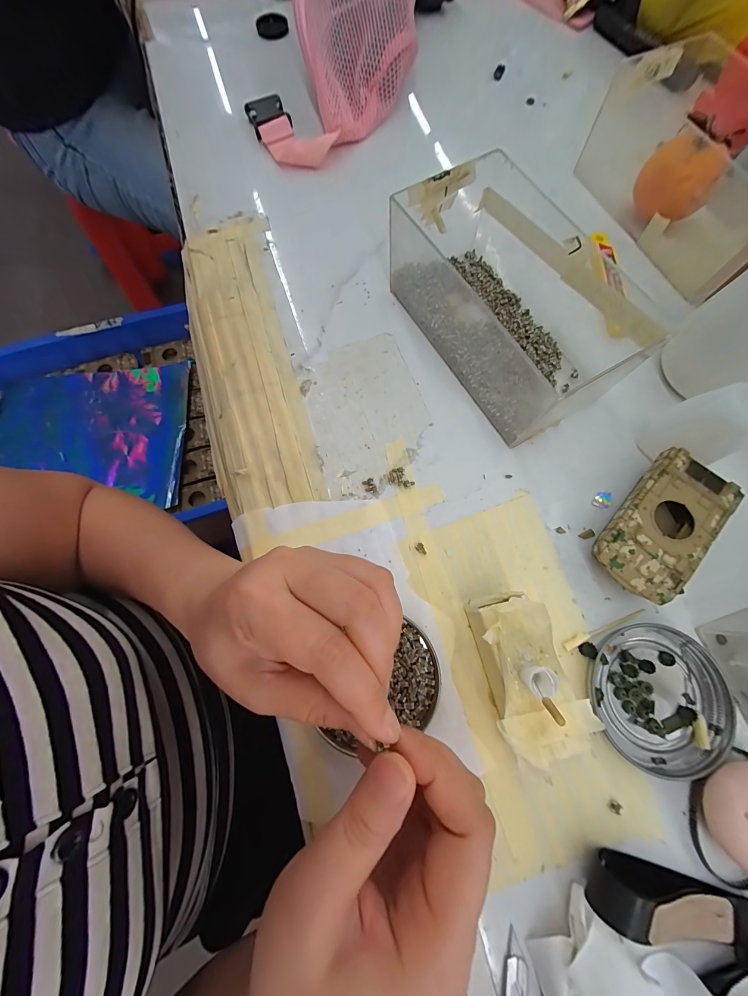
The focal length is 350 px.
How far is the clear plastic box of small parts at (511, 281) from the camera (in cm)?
25.0
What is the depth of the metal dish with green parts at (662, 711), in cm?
20.6
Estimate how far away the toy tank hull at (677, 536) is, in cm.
22.6
